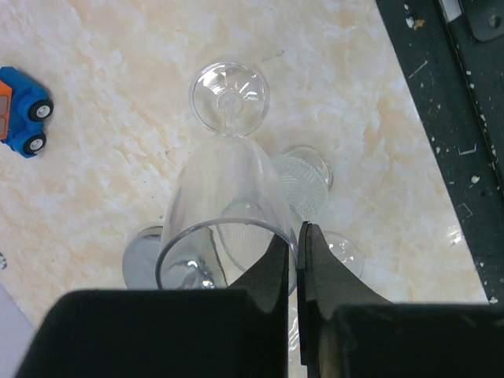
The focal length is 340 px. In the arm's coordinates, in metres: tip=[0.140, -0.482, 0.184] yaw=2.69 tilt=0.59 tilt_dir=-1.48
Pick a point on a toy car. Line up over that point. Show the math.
Toy car: pixel (6, 102)
Where the gripper would land: (364, 146)
Gap right in the picture ~ -0.360 m
Gap up in the picture ~ 0.030 m
Picture right, in the arm's axes = (cos(yaw), sin(yaw)) = (cos(2.69), sin(2.69)) = (-0.900, 0.436)
Picture up, in the arm's axes = (-sin(yaw), cos(yaw)) = (-0.436, -0.900)
Move = gap right * picture right + gap up * picture up = -0.360 * (-0.900, 0.436) + 0.030 * (-0.436, -0.900) = (0.311, -0.184) m
Target = tip + move = (0.140, -0.482) + (0.311, -0.184) = (0.451, -0.666) m
Distance to move = sqrt(0.311**2 + (-0.184)**2) = 0.361 m
Lined up before moving (within 0.02 m)? 0.361 >= 0.02, so no
